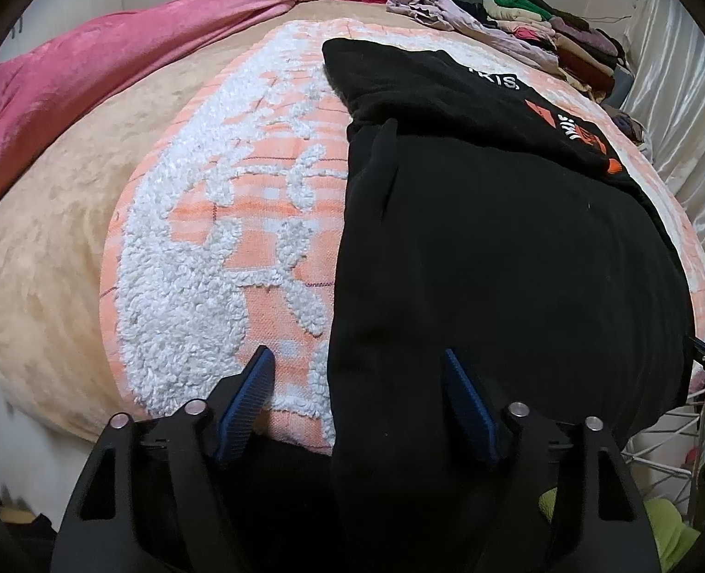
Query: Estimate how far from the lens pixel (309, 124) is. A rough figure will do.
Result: About 17 centimeters.
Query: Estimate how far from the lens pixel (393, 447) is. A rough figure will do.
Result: About 9 centimeters.
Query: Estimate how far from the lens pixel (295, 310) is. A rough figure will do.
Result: About 12 centimeters.
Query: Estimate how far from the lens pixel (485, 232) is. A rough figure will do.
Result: About 13 centimeters.
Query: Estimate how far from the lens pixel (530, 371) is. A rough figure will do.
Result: About 11 centimeters.
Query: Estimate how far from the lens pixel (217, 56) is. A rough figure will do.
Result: About 28 centimeters.
